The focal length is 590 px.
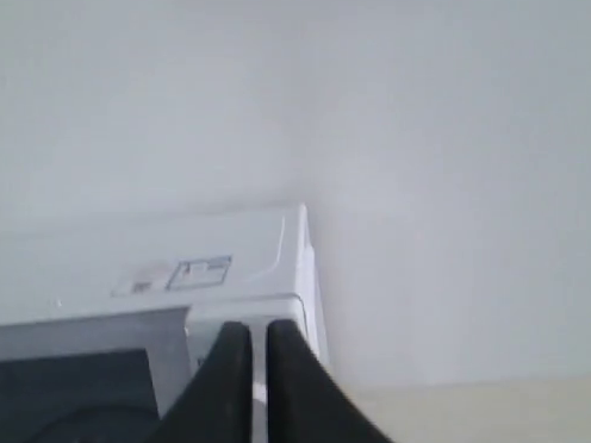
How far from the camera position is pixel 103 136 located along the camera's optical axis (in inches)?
27.34

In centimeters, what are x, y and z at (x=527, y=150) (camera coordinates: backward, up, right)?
(-67.3, 7.9, 25.7)

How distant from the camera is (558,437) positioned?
66.8 centimetres

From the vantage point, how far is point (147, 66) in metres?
0.671

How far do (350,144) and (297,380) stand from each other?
603mm

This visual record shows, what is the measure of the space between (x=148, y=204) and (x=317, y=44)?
0.278 m

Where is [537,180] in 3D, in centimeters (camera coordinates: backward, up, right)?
(-68.3, 4.7, 27.2)

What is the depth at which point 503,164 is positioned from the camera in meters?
0.679

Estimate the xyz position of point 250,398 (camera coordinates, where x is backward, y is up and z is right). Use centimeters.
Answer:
(-9.5, -2.8, -0.7)

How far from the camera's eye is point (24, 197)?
2.354 ft

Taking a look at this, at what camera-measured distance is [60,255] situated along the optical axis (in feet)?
2.034

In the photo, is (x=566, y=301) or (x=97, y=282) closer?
(x=97, y=282)

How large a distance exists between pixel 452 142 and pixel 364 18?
0.170 m

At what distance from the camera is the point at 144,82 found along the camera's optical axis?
26.60 inches

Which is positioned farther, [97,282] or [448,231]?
[448,231]

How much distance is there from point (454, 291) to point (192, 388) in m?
0.673

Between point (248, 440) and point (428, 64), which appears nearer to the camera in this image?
point (248, 440)

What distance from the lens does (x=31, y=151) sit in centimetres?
70.2

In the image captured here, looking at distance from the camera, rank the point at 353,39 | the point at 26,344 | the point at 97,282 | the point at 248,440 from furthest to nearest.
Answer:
the point at 353,39
the point at 97,282
the point at 26,344
the point at 248,440

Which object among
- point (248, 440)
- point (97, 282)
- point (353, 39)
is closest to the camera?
point (248, 440)

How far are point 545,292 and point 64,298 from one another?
21.41 inches

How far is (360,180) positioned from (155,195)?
0.818 feet

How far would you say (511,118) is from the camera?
663 millimetres
